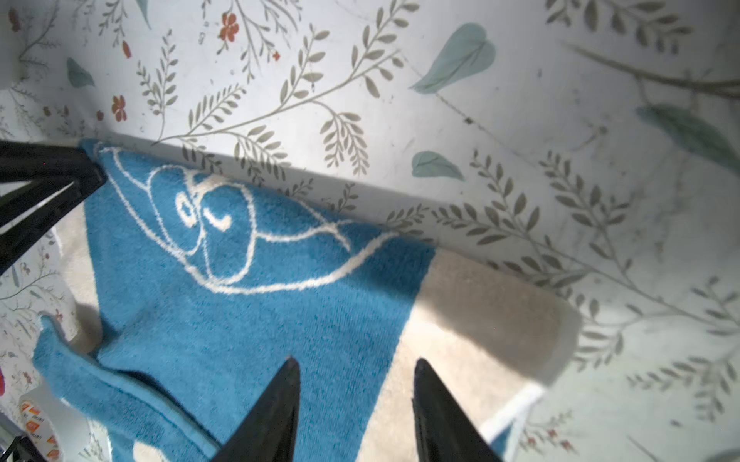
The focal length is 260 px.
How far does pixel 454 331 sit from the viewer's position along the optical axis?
0.12 metres

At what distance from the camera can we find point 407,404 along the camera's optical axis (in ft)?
0.46

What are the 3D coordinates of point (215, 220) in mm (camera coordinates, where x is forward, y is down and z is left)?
(146, -3, 80)

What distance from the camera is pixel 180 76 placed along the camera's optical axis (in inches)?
6.06

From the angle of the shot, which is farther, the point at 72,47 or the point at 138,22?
the point at 72,47

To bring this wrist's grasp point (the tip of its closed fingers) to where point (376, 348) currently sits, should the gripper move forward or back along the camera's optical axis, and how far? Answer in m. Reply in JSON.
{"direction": "forward", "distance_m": 0.042}

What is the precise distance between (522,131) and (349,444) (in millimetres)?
182

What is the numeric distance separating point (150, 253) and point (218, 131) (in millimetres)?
101

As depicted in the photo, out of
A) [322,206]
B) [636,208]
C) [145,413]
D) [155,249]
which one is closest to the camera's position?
[636,208]

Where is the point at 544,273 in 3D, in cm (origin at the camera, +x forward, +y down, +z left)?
(10.8, 1.9, -7.8)

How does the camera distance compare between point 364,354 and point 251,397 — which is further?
point 251,397

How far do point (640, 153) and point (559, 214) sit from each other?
0.097 ft

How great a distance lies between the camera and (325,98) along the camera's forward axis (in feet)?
0.41

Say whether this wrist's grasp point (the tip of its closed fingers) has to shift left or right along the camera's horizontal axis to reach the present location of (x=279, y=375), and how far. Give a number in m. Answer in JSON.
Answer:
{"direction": "left", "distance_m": 0.023}

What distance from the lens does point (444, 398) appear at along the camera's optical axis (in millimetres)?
73

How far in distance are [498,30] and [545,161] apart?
49 mm

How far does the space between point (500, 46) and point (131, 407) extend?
1.125 ft

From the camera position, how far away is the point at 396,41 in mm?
110

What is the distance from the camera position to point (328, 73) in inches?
4.83

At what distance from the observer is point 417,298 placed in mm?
120

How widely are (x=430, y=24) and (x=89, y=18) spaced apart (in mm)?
223

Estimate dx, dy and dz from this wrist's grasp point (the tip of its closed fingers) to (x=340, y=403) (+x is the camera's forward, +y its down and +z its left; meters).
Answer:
(0.058, 0.048, 0.009)

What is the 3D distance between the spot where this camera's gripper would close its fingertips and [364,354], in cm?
4.8

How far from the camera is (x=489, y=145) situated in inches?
4.15

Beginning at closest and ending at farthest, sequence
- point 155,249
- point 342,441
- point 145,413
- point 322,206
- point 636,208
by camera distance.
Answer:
1. point 636,208
2. point 322,206
3. point 342,441
4. point 155,249
5. point 145,413

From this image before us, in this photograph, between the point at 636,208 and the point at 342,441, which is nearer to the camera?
the point at 636,208

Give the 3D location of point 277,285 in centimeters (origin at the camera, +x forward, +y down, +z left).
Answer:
(14.4, 3.1, 4.4)
